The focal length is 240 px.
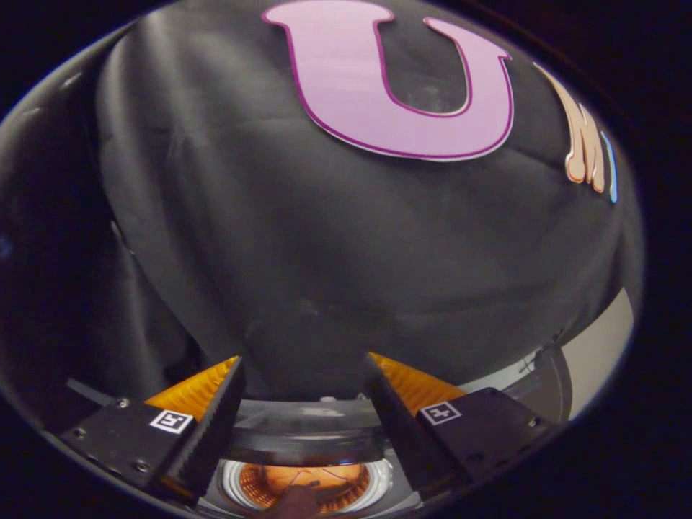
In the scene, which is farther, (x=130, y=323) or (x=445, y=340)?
(x=445, y=340)

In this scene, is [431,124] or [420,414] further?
[431,124]

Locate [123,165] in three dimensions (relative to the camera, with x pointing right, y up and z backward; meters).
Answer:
(-0.233, 0.126, -0.149)

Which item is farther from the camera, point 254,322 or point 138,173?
point 254,322

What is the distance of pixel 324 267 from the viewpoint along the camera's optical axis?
34.2 cm

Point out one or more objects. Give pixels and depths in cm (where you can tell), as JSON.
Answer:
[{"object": "black cloth wall", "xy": [300, 259], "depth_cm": 33.3}, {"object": "see-through lid", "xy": [304, 432]}]

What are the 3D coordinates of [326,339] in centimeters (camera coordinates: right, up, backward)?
(-2.8, -15.0, -36.8)

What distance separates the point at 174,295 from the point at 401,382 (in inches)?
11.73

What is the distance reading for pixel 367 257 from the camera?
33.7cm

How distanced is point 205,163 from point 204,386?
265 millimetres

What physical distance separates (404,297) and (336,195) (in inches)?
8.12

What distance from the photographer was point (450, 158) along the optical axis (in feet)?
0.791

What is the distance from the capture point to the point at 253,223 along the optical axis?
290 mm

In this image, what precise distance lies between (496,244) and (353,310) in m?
0.265

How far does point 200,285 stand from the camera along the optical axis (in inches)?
10.88

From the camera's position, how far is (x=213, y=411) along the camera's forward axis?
0.225 feet

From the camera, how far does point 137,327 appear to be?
20.5cm

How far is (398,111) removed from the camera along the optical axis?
204 millimetres
